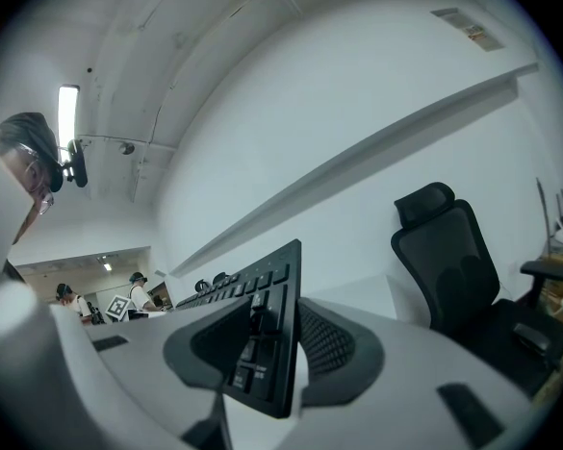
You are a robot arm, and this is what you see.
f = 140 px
Find the depth of the point at <293, 145>.
31.7 inches
Depth check: is the point at <192, 198> in front of the point at <270, 111> from the camera's point of view?
no
The point at <199, 204> — depth?
53.9 inches
how far away is the point at <280, 200> from the camera in this shot
40.4 inches
Estimate, in the real 3D scene, the distance from the point at <336, 184> to the point at <192, 198>.
56.4 inches
What distance is there between the point at <270, 111> and the point at <199, 204>?
42.6 inches
Estimate depth: the point at <336, 184>.
33.1 inches
